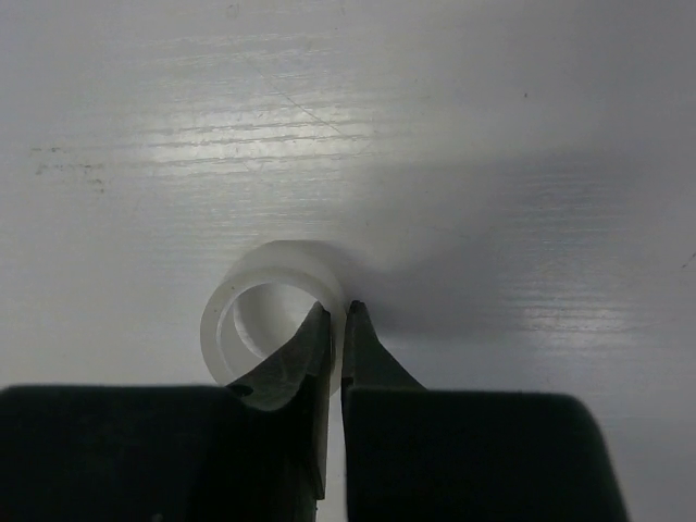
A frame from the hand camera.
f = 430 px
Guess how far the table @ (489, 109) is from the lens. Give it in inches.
4.8
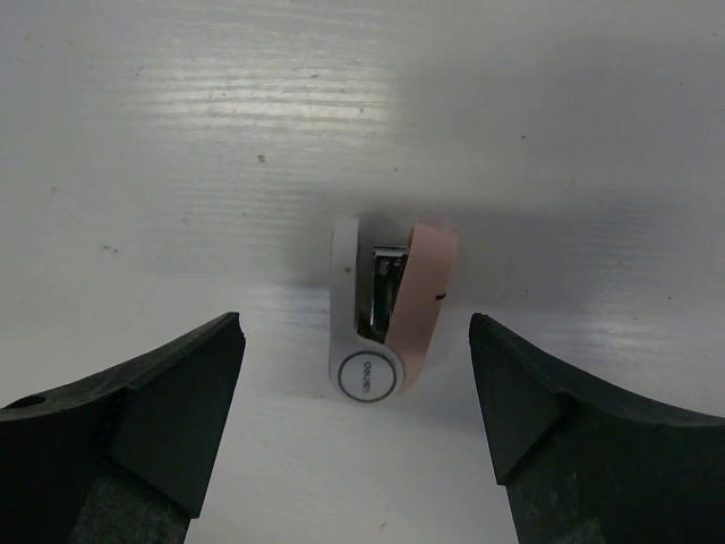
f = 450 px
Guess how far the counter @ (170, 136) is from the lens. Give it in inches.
6.4
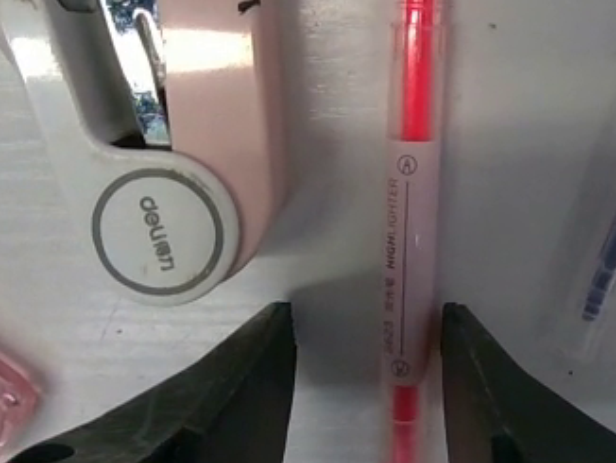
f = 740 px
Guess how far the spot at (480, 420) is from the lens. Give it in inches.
3.5
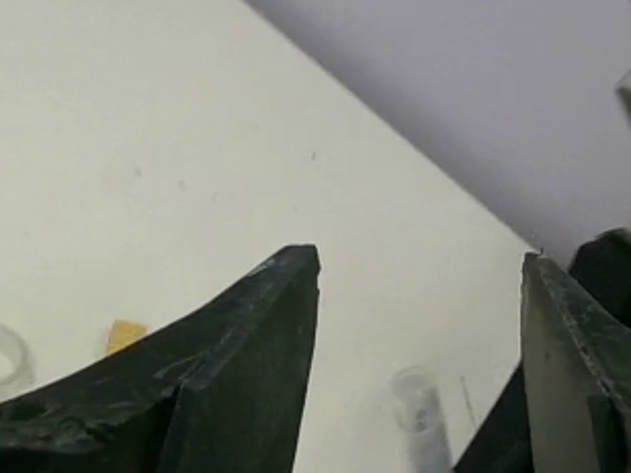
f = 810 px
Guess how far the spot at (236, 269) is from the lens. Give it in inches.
26.7
